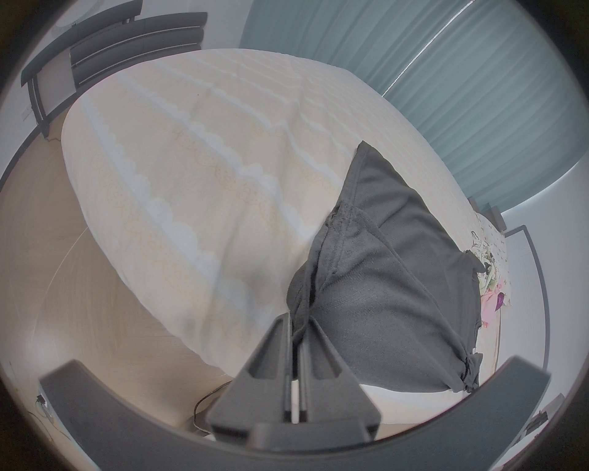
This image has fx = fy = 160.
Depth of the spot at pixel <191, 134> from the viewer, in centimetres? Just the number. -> 12.2
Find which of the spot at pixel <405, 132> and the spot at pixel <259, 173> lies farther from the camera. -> spot at pixel <405, 132>
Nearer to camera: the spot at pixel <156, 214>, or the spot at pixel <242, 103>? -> spot at pixel <156, 214>
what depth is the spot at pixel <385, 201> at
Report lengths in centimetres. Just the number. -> 17.4
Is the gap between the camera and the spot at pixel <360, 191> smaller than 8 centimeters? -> No
